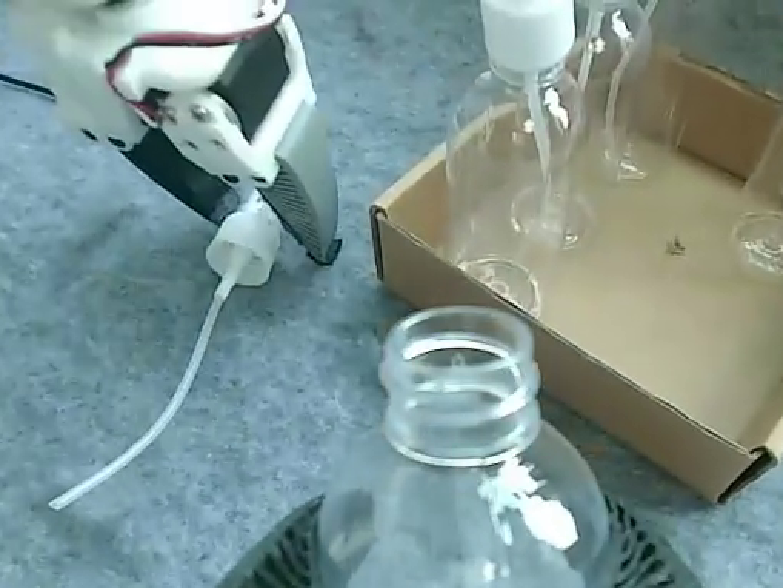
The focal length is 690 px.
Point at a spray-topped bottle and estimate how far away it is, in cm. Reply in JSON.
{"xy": [529, 50], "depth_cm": 16.7}
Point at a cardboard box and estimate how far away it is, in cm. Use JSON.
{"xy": [703, 362], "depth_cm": 25.9}
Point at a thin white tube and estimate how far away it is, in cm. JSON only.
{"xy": [96, 481], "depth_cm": 21.9}
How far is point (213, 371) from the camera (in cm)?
24.3
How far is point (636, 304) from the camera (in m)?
0.271
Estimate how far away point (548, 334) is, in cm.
21.5
